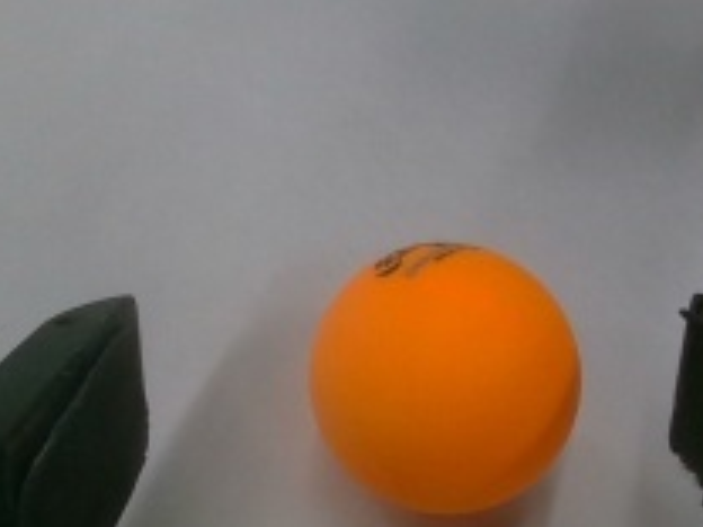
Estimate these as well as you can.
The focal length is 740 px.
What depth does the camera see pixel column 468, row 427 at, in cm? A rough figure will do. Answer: 9
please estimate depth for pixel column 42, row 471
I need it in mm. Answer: 65
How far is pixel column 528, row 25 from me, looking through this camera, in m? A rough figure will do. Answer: 0.22
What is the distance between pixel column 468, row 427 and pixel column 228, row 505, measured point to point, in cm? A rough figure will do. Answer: 4
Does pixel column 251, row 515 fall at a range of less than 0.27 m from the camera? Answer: Yes
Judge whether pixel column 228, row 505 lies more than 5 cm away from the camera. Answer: Yes
